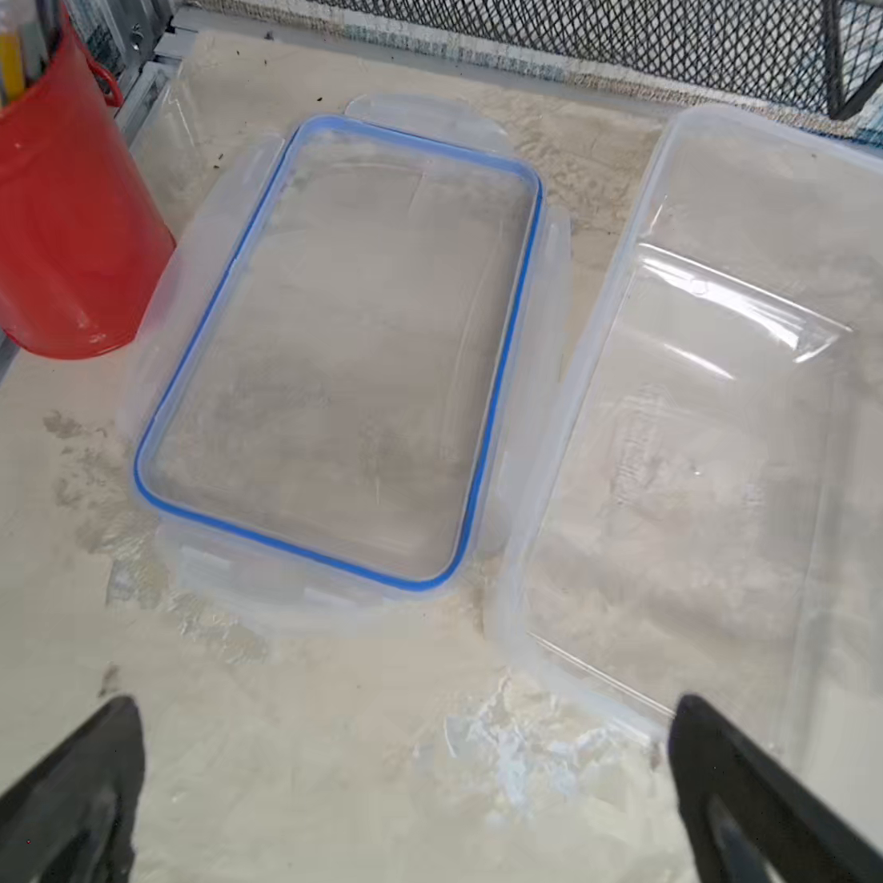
- How much further along its pointing direction must the tool tip go to reach the level of the shallow box located at (789, 447) (mm)?
- Roughly 160 mm.
- The gripper tips — how far from the blue-rimmed lid located at (347, 346) (mm)?
- About 196 mm from the blue-rimmed lid located at (347, 346).
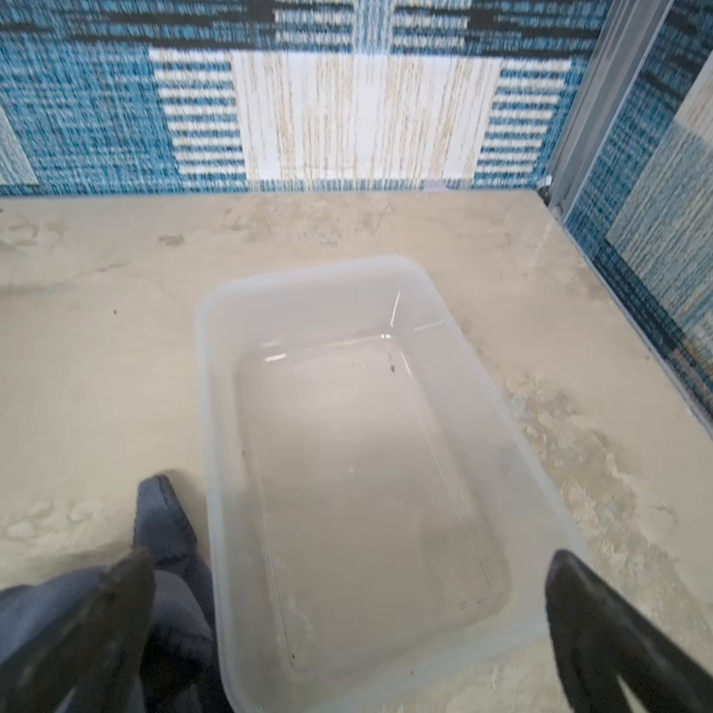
- How much further along its pointing direction must the tool tip go to reach the level of the grey cloth located at (164, 537) (mm)?
- Roughly 83 mm.
- The gripper tips — how far from the small box located at (362, 468) (mm)?
- About 156 mm from the small box located at (362, 468).
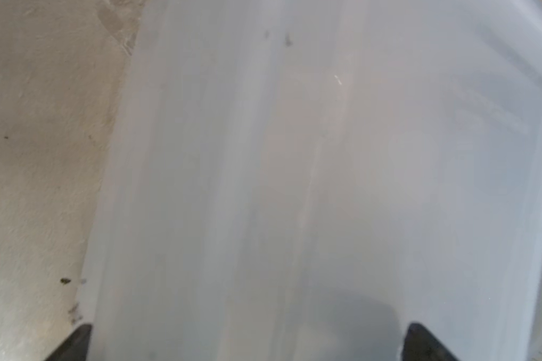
- How much further along its pointing direction must the tool tip go to reach the level of the tub located at (338, 105) (mm)?
- Roughly 18 mm.
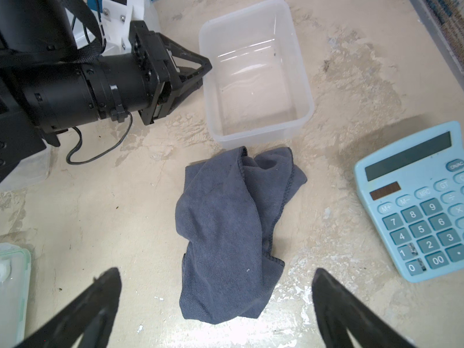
- How much further along its pointing direction must the tool tip go to reach the level of the crumpled grey cloth located at (227, 228) (mm)?
- Roughly 134 mm.
